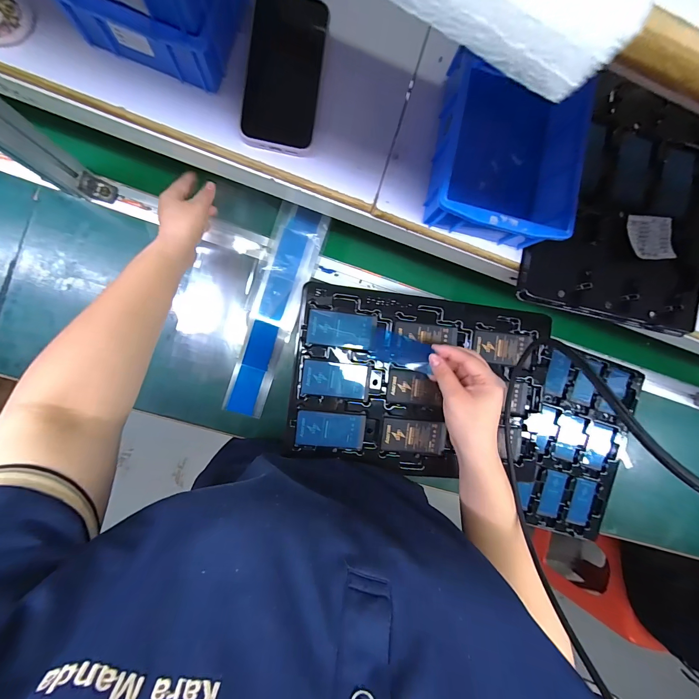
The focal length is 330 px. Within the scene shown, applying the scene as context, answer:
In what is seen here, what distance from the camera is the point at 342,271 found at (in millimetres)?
565

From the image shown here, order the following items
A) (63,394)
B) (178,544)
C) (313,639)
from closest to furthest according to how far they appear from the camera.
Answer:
(313,639)
(178,544)
(63,394)

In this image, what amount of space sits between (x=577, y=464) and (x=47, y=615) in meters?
0.708

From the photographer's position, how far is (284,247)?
0.527 m

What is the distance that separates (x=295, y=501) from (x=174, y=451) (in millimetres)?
1244

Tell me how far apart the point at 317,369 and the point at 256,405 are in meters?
0.198

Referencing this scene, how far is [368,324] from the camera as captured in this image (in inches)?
15.94

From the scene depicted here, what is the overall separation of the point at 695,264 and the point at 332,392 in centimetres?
45.0

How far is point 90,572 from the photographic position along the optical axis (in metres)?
0.178

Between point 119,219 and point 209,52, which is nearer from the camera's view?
point 209,52

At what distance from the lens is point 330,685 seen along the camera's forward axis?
0.154 m

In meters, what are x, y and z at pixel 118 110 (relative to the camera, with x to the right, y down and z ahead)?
(-0.211, -0.218, 0.300)

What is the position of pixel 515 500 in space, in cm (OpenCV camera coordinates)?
(16.9, 15.4, 33.4)

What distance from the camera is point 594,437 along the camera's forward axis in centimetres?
59.3

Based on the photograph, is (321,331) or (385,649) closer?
(385,649)

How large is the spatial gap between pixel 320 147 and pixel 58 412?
31.9cm

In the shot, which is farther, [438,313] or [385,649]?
[438,313]

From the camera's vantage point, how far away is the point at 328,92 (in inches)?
12.58

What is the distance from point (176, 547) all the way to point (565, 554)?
167.9 centimetres

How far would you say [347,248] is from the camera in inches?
22.14

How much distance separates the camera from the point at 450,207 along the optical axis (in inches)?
11.27

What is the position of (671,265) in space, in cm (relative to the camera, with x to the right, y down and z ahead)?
(37.6, -9.8, 38.3)

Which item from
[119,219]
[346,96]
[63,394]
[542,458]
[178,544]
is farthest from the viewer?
[542,458]
